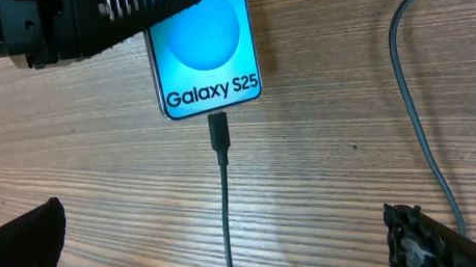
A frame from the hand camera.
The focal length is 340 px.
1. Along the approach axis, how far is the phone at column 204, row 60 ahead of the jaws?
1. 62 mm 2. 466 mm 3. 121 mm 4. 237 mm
3
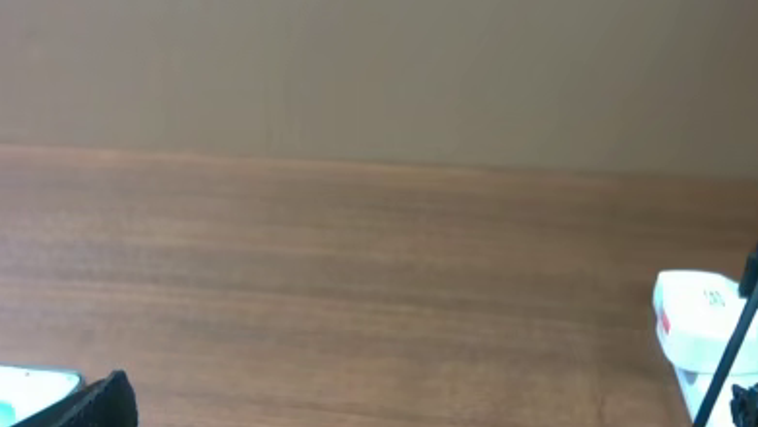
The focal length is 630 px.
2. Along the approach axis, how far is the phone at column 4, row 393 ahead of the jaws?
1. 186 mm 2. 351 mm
1
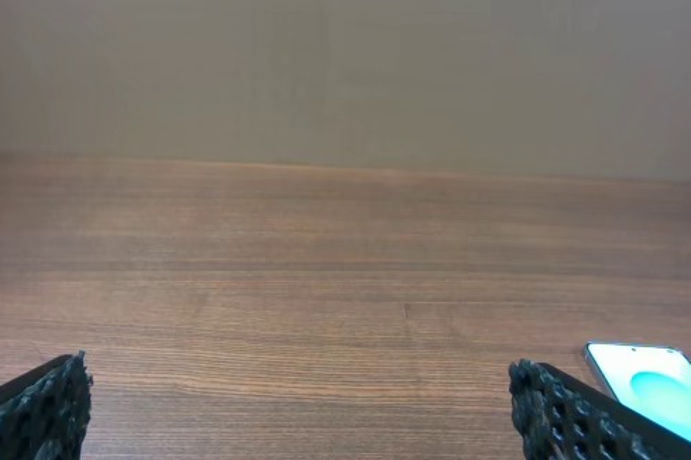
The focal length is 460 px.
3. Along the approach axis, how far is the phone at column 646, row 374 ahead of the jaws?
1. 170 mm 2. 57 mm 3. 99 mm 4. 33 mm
1
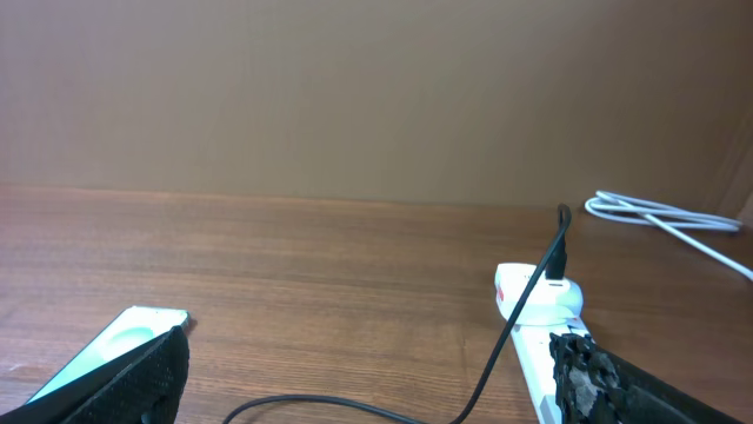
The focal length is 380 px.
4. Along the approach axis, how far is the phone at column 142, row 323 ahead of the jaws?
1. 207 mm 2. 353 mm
1
